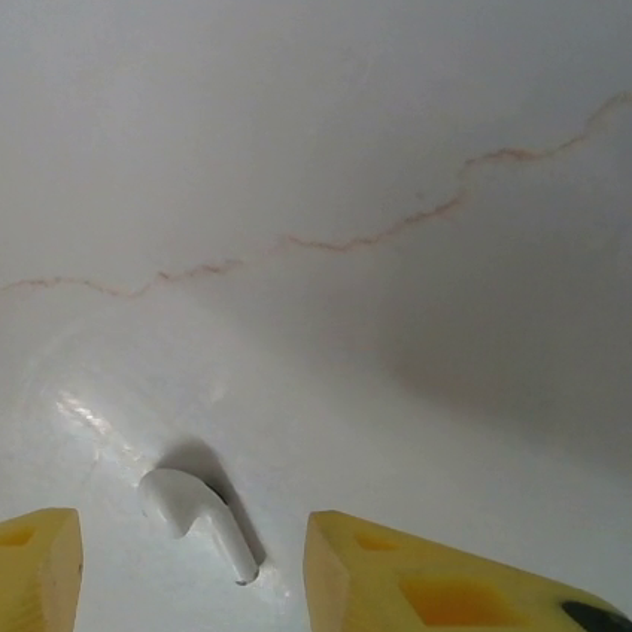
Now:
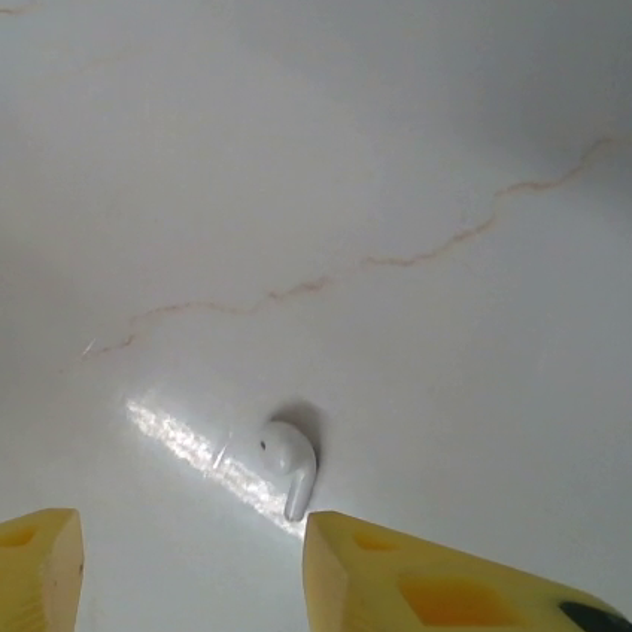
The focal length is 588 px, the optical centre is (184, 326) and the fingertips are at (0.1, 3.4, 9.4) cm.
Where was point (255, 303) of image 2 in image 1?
[142, 285]
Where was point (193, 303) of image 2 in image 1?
[64, 279]
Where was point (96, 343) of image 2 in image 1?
out of view
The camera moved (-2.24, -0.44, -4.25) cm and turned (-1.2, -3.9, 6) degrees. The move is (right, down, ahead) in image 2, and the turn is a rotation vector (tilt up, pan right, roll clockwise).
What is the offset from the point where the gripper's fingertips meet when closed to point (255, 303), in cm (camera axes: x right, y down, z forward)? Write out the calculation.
Same point in image 1: (142, 285)
Lens distortion: small
Corrected for the turn = (142, 285) rotated by (1.2, 3.9, -6) degrees = (177, 275)
Shift in x = 177 - 255 = -78 px
Pixels from centre = 177 - 184 = -7 px
Depth = (focal length * move right - pixels from centre * move ahead) / shift = (588 * (-2.24) - (-7) * (-4.25)) / (-78) = (-1317.12 - 29.75) / (-78) = -1346.87 / (-78) = 17.3 cm
Right of the camera = (x - centre x) * depth / focal length = (255 - 184) * 17.3 / 588 = 2.1 cm
Down from the camera = (y - centre y) * depth / focal length = (303 - 326) * 17.3 / 588 = -0.7 cm
Offset = (right, down, depth) - fingertips = (2.1, -0.7, 17.3) - (0.1, 3.4, 9.4) = (2.0, -4.1, 7.9) cm
If I closed now, would that point be between the fingertips? no
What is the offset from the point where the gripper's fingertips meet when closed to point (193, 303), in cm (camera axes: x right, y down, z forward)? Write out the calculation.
Same point in image 1: (64, 279)
Lens distortion: small
Corrected for the turn = (64, 279) rotated by (1.2, 3.9, -6) degrees = (100, 278)
Shift in x = 100 - 193 = -93 px
Pixels from centre = 100 - 184 = -84 px
Depth = (focal length * move right - pixels from centre * move ahead) / shift = (588 * (-2.24) - (-84) * (-4.25)) / (-93) = (-1317.12 - 357) / (-93) = -1674.12 / (-93) = 18.0 cm
Right of the camera = (x - centre x) * depth / focal length = (193 - 184) * 18.0 / 588 = 0.3 cm
Down from the camera = (y - centre y) * depth / focal length = (303 - 326) * 18.0 / 588 = -0.7 cm
Offset = (right, down, depth) - fingertips = (0.3, -0.7, 18.0) - (0.1, 3.4, 9.4) = (0.2, -4.1, 8.6) cm
If I closed now, would that point be between the fingertips? no
